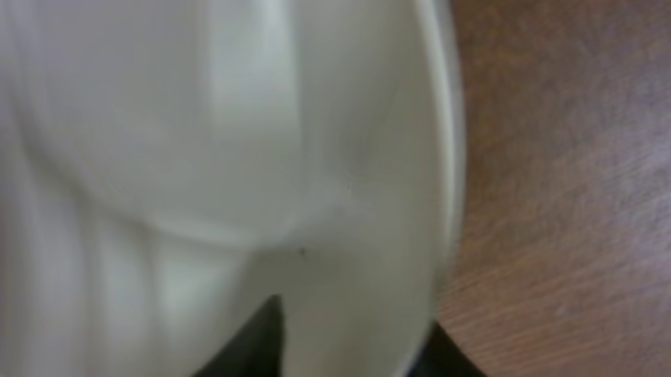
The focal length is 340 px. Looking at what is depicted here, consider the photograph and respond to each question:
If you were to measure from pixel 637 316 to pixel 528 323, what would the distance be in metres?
0.028

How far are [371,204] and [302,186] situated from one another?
24 mm

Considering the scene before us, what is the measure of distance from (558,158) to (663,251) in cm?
3.7

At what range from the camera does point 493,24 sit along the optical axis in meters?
0.080

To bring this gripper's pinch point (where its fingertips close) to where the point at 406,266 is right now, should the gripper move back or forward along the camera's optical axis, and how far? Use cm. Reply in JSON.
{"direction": "forward", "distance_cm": 1.7}

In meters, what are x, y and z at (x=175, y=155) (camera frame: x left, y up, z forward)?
(0.057, 0.012, 0.123)

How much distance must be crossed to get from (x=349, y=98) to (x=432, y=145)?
2.7 centimetres

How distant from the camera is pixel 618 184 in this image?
0.279 feet

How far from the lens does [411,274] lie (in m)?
0.113

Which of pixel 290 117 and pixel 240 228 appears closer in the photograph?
pixel 290 117

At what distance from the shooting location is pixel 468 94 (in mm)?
87

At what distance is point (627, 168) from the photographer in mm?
83

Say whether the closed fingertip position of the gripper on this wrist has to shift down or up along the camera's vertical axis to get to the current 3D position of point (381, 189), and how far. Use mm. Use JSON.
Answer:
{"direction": "up", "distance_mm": 34}

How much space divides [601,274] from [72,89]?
0.183 meters

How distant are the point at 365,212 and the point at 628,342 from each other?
0.086 m

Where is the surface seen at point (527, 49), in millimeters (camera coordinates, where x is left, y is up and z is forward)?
(-46, 33, 80)

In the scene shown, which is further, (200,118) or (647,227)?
(200,118)

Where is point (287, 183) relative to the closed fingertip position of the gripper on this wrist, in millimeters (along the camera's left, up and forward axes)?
(15, 36, 21)

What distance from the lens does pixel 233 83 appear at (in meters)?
0.106

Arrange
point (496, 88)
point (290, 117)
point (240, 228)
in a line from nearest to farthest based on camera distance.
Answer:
point (496, 88) → point (290, 117) → point (240, 228)

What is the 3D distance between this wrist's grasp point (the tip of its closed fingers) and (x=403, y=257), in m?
0.031

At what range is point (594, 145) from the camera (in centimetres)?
8.3

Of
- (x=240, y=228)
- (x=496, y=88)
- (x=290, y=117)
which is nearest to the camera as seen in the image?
(x=496, y=88)

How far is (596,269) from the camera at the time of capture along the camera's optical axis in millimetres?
94

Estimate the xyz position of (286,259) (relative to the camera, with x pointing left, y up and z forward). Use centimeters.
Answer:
(1.7, -2.7, 12.7)

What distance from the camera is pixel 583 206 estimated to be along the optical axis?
0.089m
